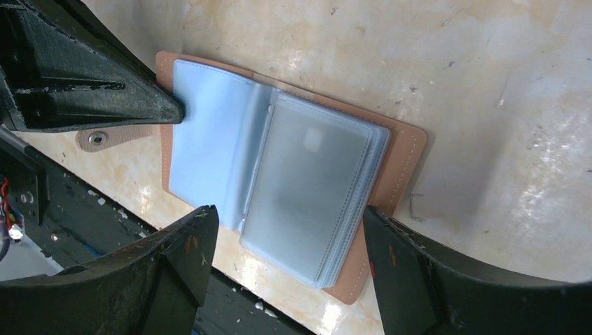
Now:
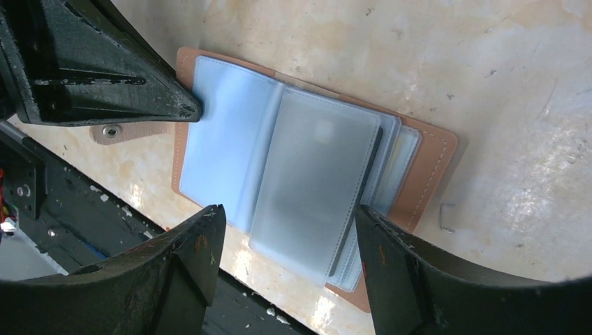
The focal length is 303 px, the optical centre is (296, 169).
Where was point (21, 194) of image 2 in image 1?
[25, 201]
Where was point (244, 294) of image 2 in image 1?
[234, 290]
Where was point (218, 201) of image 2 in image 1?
[204, 200]
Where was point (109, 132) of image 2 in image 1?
[95, 140]
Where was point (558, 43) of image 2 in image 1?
[509, 33]
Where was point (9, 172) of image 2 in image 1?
[13, 181]
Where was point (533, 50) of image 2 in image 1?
[487, 41]
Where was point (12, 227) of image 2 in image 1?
[19, 234]
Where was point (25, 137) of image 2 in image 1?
[27, 146]
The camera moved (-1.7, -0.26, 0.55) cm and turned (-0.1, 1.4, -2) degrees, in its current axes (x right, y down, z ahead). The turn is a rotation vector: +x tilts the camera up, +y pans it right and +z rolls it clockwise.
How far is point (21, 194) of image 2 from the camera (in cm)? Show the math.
Same point in image 1: (25, 201)
Lens distortion: small
Corrected for the turn = (25, 201) rotated by (0.1, -1.4, 2) degrees = (10, 191)
Shift in x = 10 - 21 = -11 px
Pixels from centre = 10 - 296 = -286 px
Depth = (focal length * move right - pixels from centre * move ahead) / shift = (303 * (-1.7) - (-286) * 0.55) / (-11) = (-515.1 - (-157.3)) / (-11) = -357.8 / (-11) = 32.5 cm
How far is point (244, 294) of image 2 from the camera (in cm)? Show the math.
Same point in image 1: (234, 290)
Lens distortion: small
Corrected for the turn = (234, 290) rotated by (0.1, -1.4, 2) degrees = (222, 288)
Shift in x = 222 - 244 = -22 px
Pixels from centre = 222 - 296 = -74 px
Depth = (focal length * move right - pixels from centre * move ahead) / shift = (303 * (-1.7) - (-74) * 0.55) / (-22) = (-515.1 - (-40.7)) / (-22) = -474.4 / (-22) = 21.6 cm
